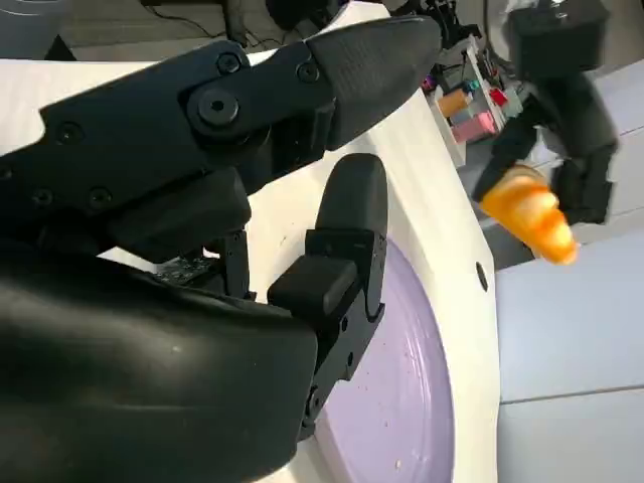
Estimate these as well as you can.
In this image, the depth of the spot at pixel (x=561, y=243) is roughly 320 millimetres.
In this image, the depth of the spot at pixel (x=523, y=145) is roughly 336 millimetres.
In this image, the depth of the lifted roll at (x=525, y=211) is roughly 325 millimetres.
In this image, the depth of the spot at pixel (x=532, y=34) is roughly 264 millimetres.
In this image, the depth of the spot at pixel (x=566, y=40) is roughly 263 millimetres.
